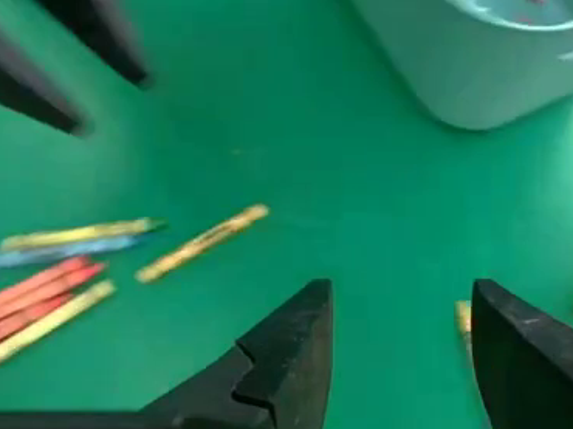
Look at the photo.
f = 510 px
<question>Project the fingertip-to-orange-red crayon at (0, 298) vector onto the approach axis: how long is it?
[a] 5.8 in
[b] 8.7 in
[c] 13.1 in</question>
<answer>[a] 5.8 in</answer>
<question>you're the gripper. is the teal bin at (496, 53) less than 9.9 in from your fingertips?
[a] Yes
[b] No</question>
<answer>[a] Yes</answer>
<question>What's the lateral misalignment of the blue crayon at (3, 259) relative to the jaws?
[a] 8.6 in to the left
[b] 8.6 in to the right</question>
<answer>[a] 8.6 in to the left</answer>
<question>What side-to-side motion aligns the claw with the orange-red crayon at (0, 298)?
[a] 8.3 in to the left
[b] 8.3 in to the right</question>
<answer>[a] 8.3 in to the left</answer>
<question>How deep is the blue crayon at (3, 259) relative to the fingertips, in the gripper's pointing direction?
[a] 3.2 in
[b] 6.5 in</question>
<answer>[b] 6.5 in</answer>
